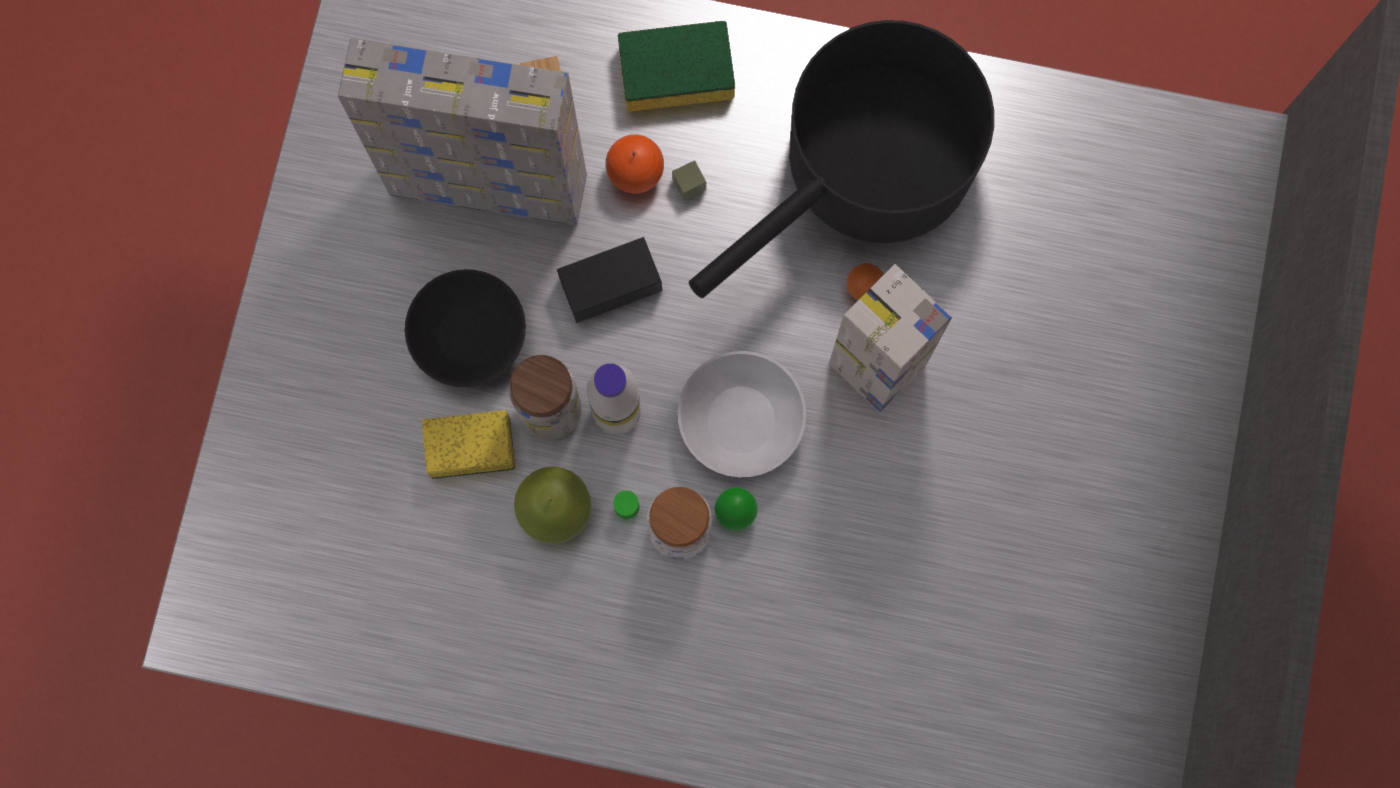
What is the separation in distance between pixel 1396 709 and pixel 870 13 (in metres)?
1.195

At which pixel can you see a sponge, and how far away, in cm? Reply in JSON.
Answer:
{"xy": [468, 444], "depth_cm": 189.6}

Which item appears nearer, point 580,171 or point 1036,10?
point 580,171

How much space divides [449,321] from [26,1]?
1.164m

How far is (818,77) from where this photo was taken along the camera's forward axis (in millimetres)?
1960

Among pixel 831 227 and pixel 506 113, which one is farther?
pixel 831 227

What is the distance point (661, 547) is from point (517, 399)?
0.658ft

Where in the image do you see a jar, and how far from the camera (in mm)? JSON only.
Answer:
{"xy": [679, 523], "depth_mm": 1818}

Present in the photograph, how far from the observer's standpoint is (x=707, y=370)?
1918 millimetres

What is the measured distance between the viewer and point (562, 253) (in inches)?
77.58

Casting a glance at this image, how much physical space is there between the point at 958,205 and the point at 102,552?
1298mm

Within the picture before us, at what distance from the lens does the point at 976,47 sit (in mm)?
2723

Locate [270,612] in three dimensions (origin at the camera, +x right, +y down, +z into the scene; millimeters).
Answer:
(-426, 217, 1897)

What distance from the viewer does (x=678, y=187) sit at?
1.970 meters

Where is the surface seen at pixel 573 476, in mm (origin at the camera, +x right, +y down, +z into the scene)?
(-124, 81, 1871)

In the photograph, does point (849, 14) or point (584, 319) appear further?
point (849, 14)

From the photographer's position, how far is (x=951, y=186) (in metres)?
1.981

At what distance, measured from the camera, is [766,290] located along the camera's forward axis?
196.3 cm

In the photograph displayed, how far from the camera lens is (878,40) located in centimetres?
194.0
